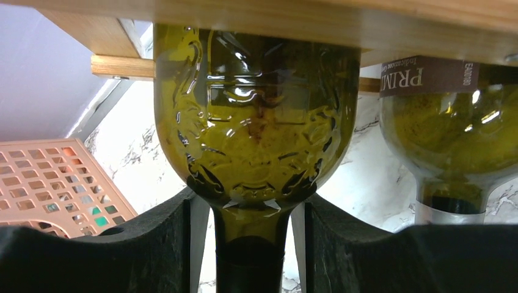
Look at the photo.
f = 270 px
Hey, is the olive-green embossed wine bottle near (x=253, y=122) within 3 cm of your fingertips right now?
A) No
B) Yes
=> A
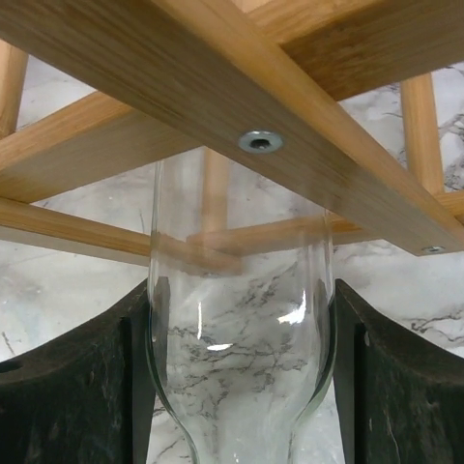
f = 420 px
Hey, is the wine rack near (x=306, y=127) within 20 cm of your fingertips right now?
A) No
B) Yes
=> B
